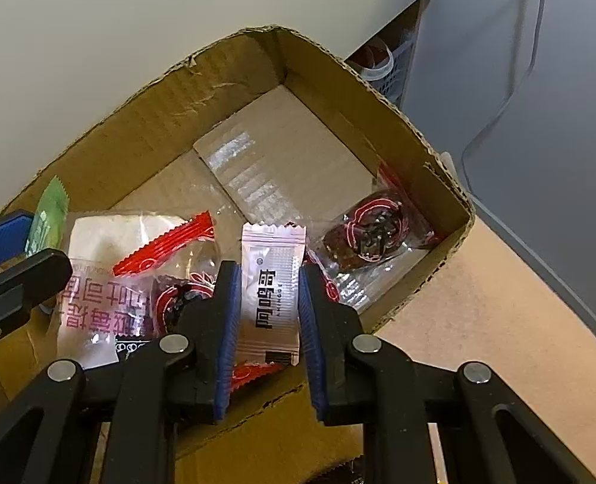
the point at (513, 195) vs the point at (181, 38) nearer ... the point at (181, 38)
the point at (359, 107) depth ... 7.2 inches
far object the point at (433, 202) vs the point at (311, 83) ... the point at (311, 83)
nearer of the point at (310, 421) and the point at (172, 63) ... the point at (310, 421)
